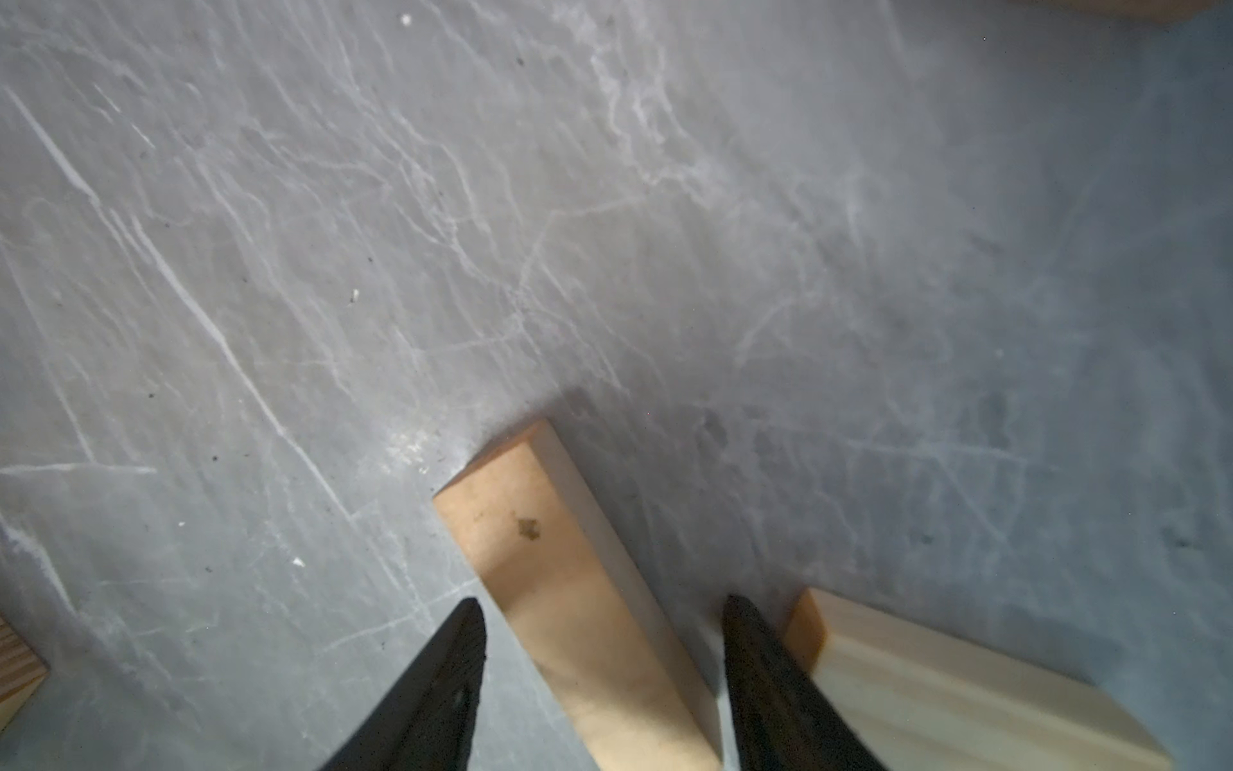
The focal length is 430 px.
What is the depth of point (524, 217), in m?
0.088
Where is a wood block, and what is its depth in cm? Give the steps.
Location: (520, 512)
Endpoints: (530, 655), (645, 584)
Span in the image = √((645 − 530)² + (655 − 584)²) = 135 px
Physical span ≈ 2.8 cm
Distance from the camera = focal length × physical span / span in the image = 430 × 2.8 / 135 = 8.9 cm
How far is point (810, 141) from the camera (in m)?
0.077
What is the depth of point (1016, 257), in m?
0.075
